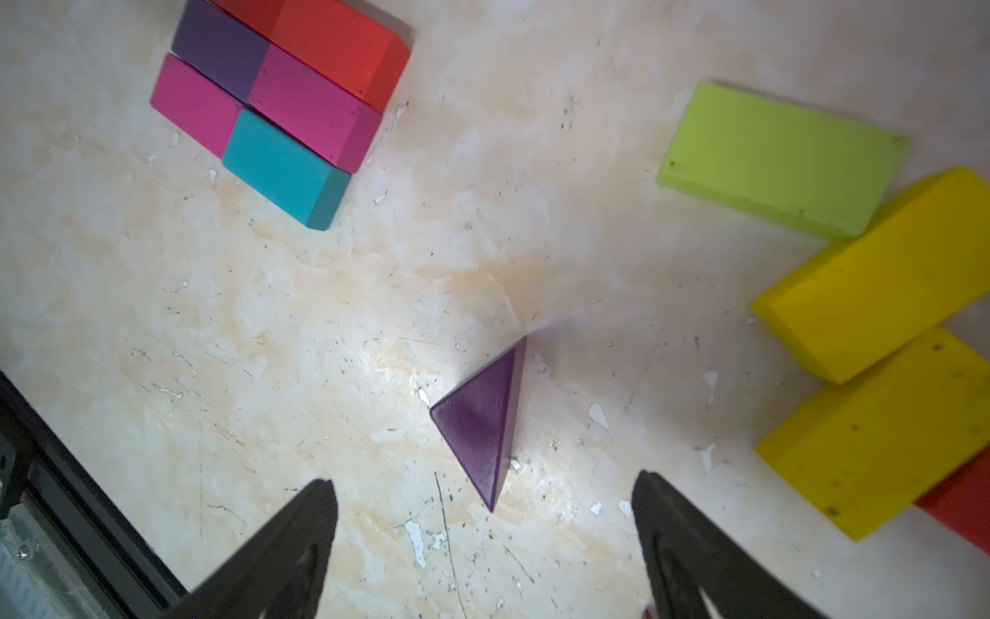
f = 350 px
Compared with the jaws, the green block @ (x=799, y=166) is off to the right.
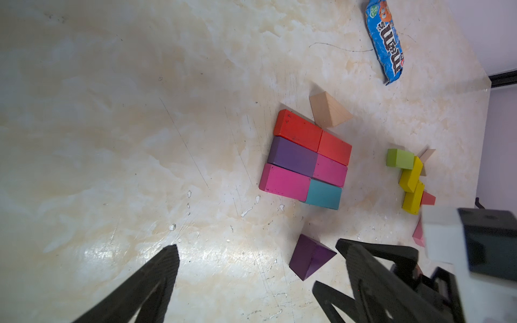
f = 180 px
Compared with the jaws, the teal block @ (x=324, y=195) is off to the right.
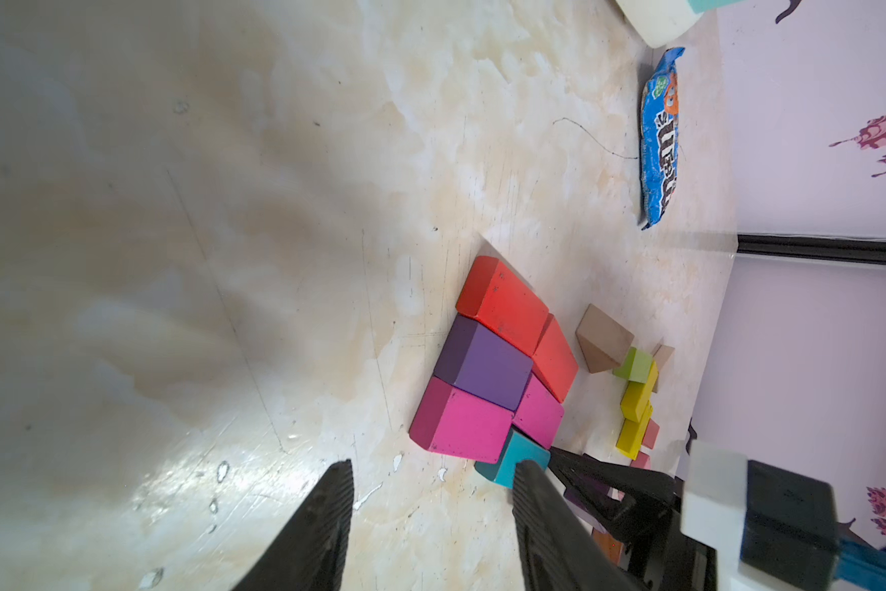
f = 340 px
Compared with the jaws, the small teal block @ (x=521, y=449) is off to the right.
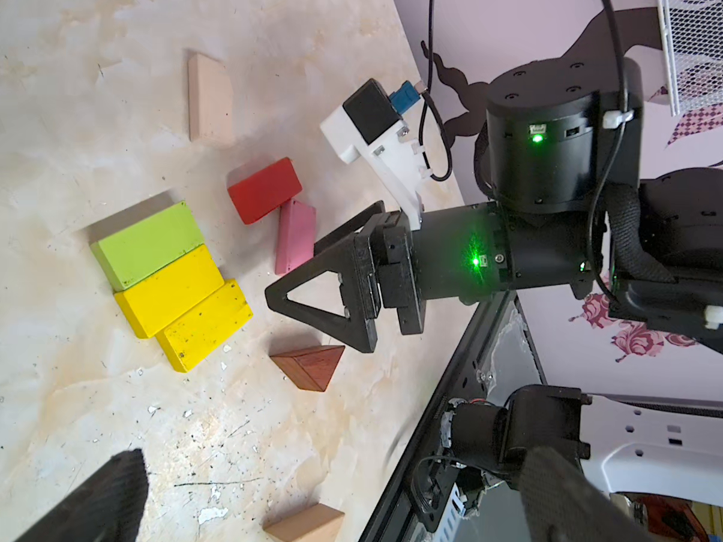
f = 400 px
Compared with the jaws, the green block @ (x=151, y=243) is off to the left.
